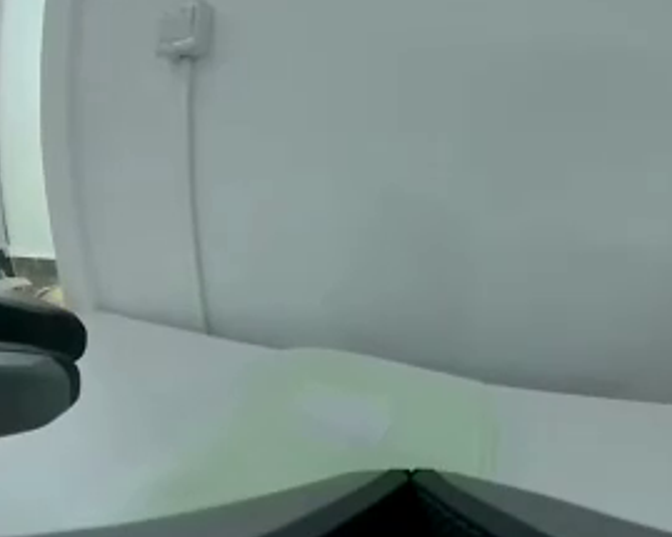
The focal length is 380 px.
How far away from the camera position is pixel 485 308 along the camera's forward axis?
0.543 metres

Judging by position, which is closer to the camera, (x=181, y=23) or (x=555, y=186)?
(x=555, y=186)

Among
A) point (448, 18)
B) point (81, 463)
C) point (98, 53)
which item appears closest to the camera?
point (81, 463)

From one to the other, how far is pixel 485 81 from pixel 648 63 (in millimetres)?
242

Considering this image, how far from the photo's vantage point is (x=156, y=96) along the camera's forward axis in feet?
2.037

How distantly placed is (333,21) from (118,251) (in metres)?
0.571

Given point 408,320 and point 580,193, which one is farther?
point 408,320

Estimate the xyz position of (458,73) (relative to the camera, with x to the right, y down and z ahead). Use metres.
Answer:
(0.161, -0.273, 0.473)

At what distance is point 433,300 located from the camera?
0.565 metres

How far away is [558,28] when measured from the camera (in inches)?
16.19

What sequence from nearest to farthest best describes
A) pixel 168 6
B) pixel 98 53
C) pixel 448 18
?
pixel 448 18 < pixel 168 6 < pixel 98 53

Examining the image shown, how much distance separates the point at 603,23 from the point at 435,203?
35.8 cm

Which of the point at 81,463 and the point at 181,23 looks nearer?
the point at 81,463

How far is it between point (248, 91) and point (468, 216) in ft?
1.278

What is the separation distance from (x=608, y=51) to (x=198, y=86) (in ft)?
2.054

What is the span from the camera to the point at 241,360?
0.596 m

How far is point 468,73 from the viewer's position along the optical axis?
468 millimetres

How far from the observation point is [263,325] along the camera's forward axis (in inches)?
26.25

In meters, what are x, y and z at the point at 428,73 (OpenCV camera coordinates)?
(0.121, -0.275, 0.485)

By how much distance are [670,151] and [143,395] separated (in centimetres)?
84.6

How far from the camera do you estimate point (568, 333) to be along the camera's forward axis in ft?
1.691

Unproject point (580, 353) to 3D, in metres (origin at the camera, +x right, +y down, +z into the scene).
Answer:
(0.391, 0.138, 0.516)

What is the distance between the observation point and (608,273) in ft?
1.559
